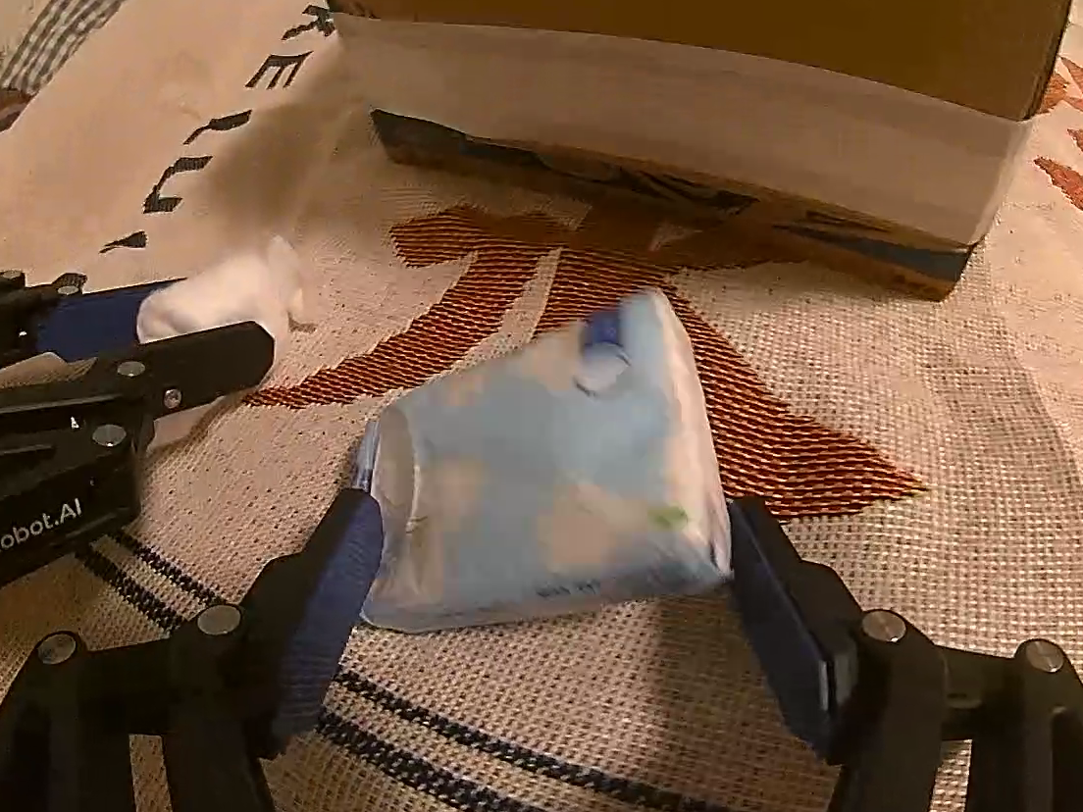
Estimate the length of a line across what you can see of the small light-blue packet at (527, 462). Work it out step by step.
Real size ≈ 4.8 cm
Edge pixels: (510, 354), (553, 614)
Size in the image = √((553 − 510)² + (614 − 354)²) = 264 px
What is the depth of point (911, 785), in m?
0.042
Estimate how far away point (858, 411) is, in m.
0.129
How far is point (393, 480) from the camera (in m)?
0.115
